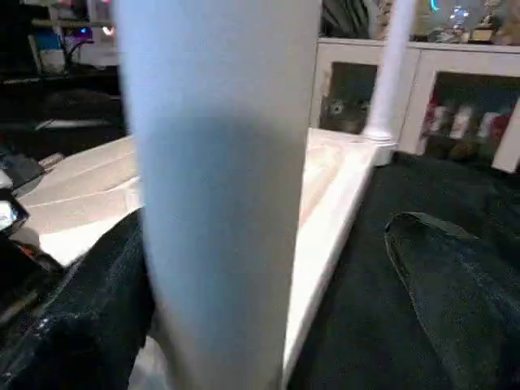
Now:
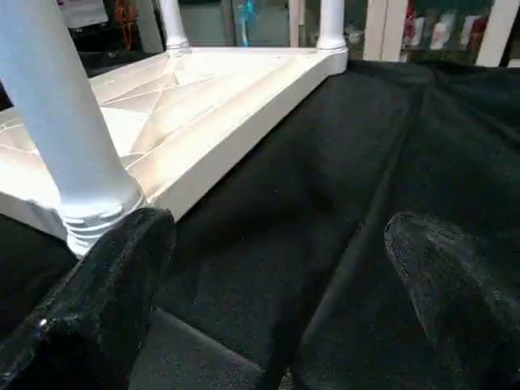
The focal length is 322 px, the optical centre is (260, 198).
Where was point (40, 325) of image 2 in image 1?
on the gripper
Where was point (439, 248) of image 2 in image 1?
on the gripper
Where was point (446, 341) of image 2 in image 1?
on the gripper
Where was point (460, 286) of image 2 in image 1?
on the gripper
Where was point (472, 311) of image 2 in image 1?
on the gripper
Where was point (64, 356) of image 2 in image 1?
on the gripper
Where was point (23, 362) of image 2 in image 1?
on the gripper
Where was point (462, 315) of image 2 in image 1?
on the gripper
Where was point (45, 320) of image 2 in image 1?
on the gripper
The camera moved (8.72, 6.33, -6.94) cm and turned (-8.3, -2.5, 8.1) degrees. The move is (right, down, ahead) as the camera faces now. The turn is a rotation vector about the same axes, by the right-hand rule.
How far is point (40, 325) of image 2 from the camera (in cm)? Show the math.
In image 1: it moves with the camera, so can't triangulate
Depth ≈ 5.4 cm
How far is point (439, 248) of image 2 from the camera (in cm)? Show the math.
In image 1: it moves with the camera, so can't triangulate
Depth ≈ 7.5 cm
